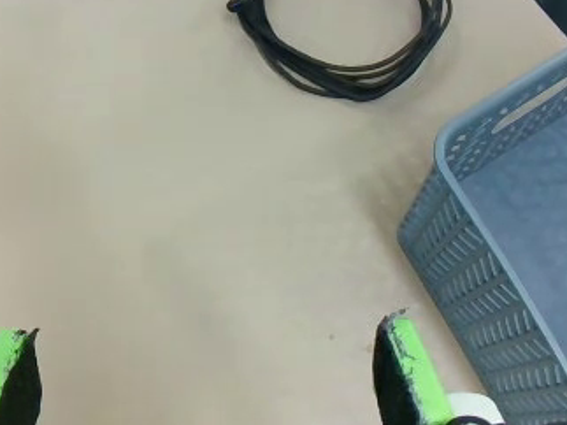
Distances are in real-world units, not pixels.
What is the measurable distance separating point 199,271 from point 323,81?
6.52 inches

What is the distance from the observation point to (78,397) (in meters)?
0.382

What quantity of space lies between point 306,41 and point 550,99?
0.190m

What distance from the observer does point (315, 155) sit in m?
0.450

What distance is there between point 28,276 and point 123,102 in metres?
0.144

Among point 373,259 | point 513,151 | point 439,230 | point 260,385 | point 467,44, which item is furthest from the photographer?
point 467,44

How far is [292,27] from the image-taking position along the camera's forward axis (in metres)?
0.484

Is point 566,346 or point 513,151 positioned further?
point 513,151

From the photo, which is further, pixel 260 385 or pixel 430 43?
pixel 430 43

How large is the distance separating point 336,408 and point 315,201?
0.140 meters

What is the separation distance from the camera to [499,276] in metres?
0.316

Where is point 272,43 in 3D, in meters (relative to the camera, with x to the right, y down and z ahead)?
(-0.006, -0.126, 0.463)

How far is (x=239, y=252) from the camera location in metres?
0.422

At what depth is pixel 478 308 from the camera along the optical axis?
14.21 inches

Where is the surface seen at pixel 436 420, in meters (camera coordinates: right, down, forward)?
(0.027, 0.036, 0.105)

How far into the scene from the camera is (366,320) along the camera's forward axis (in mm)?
415

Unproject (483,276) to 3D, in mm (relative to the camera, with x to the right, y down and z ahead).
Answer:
(108, 35, 333)

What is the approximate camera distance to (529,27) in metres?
0.508

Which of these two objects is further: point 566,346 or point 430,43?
point 430,43

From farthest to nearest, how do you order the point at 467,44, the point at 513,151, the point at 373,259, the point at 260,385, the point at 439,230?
the point at 467,44, the point at 513,151, the point at 373,259, the point at 260,385, the point at 439,230

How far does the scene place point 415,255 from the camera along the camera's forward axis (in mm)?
415

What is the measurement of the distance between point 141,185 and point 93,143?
4.9 cm

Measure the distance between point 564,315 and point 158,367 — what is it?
0.929 ft
